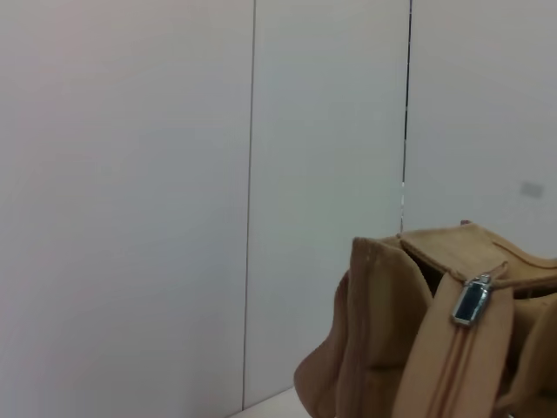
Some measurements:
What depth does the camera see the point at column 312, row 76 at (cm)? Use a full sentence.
The depth of the point at column 312, row 76 is 68.4 centimeters.
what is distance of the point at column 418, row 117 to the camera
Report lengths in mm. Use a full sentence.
The point at column 418, row 117 has a depth from the camera of 918 millimeters.
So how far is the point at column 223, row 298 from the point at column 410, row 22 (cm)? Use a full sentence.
The point at column 223, row 298 and the point at column 410, row 22 sit about 60.8 centimeters from each other.
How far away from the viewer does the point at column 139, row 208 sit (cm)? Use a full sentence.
The z-distance from the camera to the point at column 139, row 208 is 47.9 centimeters.
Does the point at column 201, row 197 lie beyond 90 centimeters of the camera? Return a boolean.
False
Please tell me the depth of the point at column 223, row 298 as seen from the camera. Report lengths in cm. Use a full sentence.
From the lens, the point at column 223, row 298 is about 57.8 centimeters away.
